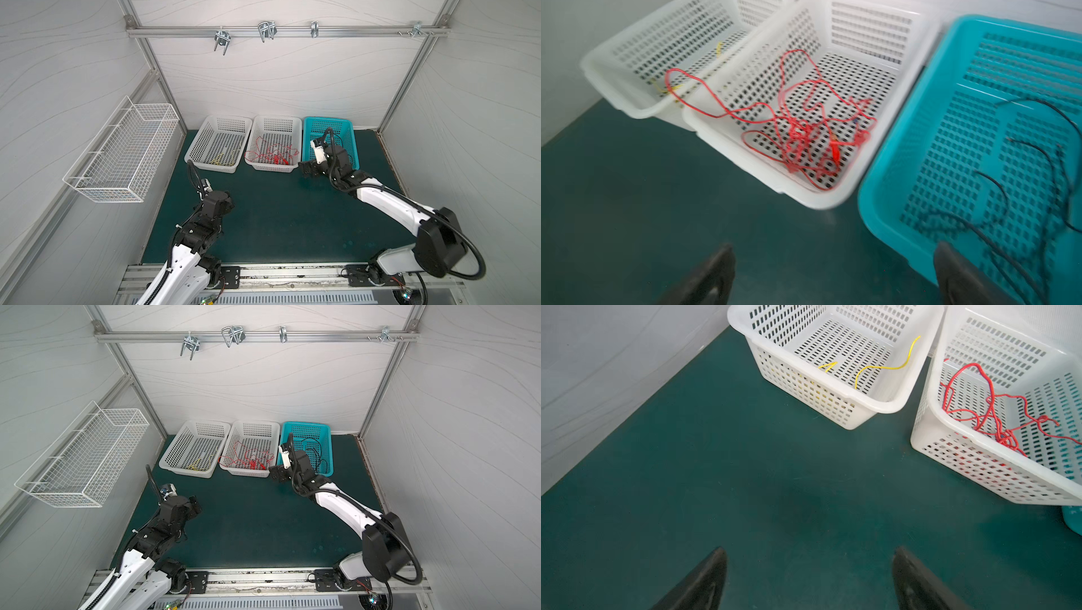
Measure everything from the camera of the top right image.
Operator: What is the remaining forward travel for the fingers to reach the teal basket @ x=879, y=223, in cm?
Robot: 7.0
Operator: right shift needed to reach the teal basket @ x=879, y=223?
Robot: yes
